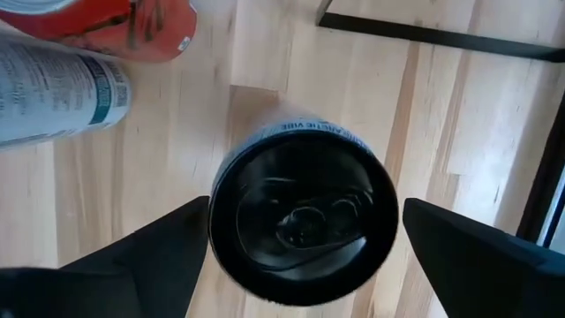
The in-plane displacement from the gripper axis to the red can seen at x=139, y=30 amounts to 7.9 cm to the left and 6.5 cm up.
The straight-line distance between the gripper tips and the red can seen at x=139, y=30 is 11.3 cm.
